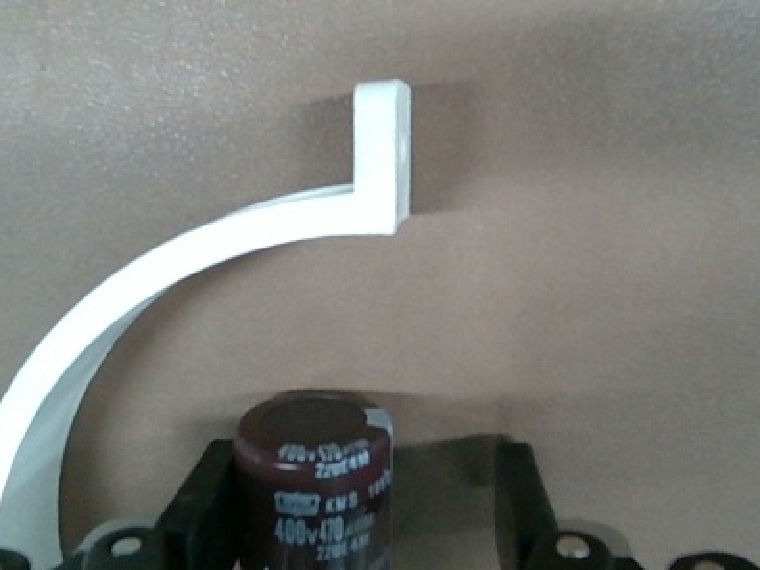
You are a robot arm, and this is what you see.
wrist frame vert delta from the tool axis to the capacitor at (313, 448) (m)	0.025 up
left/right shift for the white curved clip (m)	0.069 to the left
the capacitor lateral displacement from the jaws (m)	0.008 to the left
